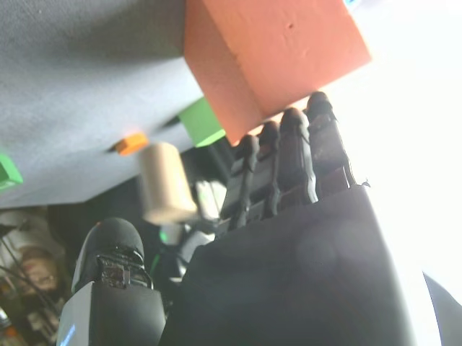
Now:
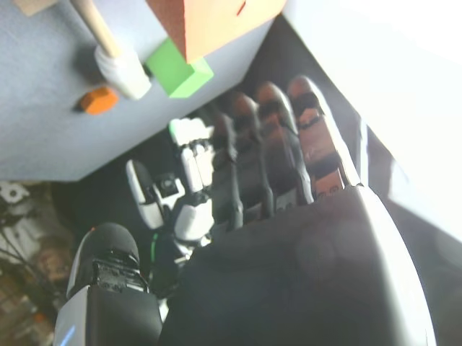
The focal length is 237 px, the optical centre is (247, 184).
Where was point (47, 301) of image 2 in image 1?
[22, 315]
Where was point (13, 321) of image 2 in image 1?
out of view
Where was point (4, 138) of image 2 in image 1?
[42, 175]
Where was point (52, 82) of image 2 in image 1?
[100, 134]
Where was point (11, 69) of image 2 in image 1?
[74, 129]
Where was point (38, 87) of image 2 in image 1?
[88, 138]
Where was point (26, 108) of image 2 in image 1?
[71, 153]
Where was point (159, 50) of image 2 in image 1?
[192, 106]
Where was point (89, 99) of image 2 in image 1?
[125, 145]
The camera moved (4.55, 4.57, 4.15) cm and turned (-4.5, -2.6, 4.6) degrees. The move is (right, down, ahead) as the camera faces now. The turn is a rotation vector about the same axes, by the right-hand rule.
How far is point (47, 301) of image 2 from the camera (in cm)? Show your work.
Match in image 1: (22, 315)
Lens distortion: too large to triangulate
Depth ≈ 175.3 cm
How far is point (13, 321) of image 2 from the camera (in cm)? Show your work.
Match in image 1: out of view, so can't triangulate
Depth ≈ 168.8 cm
